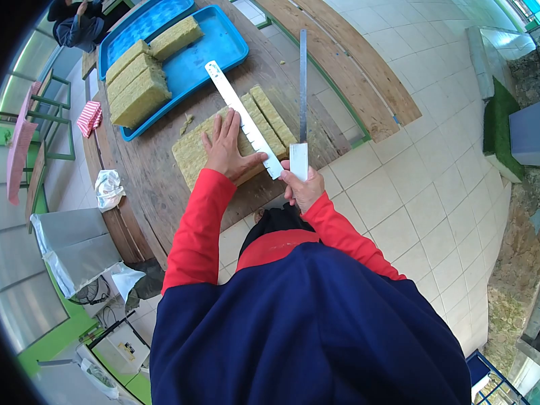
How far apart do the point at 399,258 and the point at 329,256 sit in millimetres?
1154

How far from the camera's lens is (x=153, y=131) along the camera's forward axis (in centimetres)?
48.7

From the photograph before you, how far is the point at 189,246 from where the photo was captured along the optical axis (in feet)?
0.99

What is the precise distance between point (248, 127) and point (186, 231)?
22.6 centimetres

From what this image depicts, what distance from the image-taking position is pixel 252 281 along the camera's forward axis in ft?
1.04

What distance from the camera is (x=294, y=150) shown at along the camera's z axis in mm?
371

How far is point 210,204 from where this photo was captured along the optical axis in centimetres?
32.4

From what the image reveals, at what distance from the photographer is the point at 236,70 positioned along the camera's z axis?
45.0cm

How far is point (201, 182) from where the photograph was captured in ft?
1.08

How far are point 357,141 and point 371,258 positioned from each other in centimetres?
95.0

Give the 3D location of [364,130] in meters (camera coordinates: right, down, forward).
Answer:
(0.372, -0.293, 0.730)

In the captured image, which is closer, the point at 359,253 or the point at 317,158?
the point at 359,253

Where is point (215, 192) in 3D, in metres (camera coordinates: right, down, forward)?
(-0.089, -0.017, 0.328)

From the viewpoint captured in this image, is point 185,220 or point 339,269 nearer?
point 339,269

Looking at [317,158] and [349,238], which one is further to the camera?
[317,158]

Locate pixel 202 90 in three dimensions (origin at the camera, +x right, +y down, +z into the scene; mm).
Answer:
(-182, -286, 459)

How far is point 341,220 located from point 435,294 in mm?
1563

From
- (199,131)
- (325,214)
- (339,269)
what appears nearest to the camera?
(339,269)

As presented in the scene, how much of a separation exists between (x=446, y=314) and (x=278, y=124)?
2018 millimetres

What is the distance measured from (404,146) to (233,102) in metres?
1.18

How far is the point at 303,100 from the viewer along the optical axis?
0.35m

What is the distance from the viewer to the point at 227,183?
0.35 m

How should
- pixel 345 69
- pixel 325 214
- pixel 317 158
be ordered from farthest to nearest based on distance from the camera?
pixel 345 69
pixel 317 158
pixel 325 214
